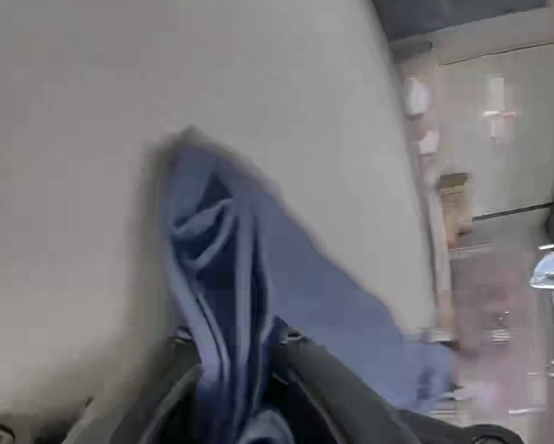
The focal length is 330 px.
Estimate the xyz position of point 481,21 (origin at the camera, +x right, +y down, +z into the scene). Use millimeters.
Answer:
(2046, -1842, 2369)

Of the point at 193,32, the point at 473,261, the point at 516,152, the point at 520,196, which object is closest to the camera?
the point at 193,32

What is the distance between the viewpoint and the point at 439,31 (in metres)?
2.594

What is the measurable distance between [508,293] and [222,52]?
775.1 cm

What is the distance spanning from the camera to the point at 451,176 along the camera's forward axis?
4.470 metres

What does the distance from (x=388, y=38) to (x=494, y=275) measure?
5.845m

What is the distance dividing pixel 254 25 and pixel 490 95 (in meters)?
4.025

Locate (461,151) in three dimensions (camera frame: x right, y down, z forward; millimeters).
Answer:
(2527, -888, 3963)

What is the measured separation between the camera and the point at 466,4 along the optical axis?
7.422 feet

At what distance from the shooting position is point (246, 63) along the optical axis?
0.662 feet

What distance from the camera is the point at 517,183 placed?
14.297 ft

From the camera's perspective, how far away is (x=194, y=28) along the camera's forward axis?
0.155 metres

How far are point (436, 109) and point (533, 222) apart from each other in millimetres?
4057

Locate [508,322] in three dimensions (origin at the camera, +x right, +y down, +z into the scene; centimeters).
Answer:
(491.1, 226.9, 573.9)

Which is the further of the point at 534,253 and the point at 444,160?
the point at 534,253

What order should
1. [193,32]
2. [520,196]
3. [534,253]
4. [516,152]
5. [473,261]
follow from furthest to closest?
1. [473,261]
2. [534,253]
3. [520,196]
4. [516,152]
5. [193,32]

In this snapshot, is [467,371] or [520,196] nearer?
[520,196]

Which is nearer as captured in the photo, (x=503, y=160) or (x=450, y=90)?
(x=450, y=90)

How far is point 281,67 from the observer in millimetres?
251

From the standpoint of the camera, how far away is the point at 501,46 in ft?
8.328

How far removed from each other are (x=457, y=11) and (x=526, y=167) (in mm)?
2889

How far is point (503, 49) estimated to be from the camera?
2563 millimetres

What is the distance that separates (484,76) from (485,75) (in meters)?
0.015
